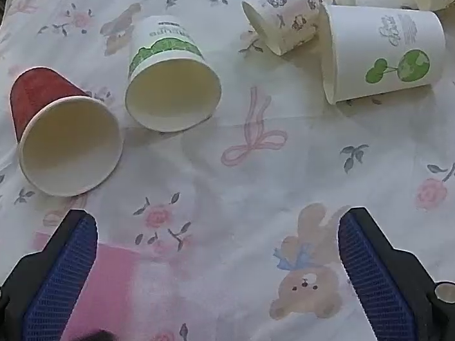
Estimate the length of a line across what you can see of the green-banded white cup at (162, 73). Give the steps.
Physical size ≈ 6.7 cm
Endpoints: (128, 69), (219, 81)
Size in pixels = √((219 − 128)² + (81 − 69)²) = 92 px
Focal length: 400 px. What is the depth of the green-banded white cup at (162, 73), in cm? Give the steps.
Distance from the camera = focal length × physical size ÷ size in pixels = 400 × 6.7 ÷ 92 = 29.1 cm
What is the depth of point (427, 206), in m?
0.216
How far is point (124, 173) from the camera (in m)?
0.317
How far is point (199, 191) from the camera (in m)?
0.286
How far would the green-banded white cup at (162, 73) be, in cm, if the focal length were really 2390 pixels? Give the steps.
Distance from the camera = focal length × physical size ÷ size in pixels = 2390 × 6.7 ÷ 92 = 174.1 cm
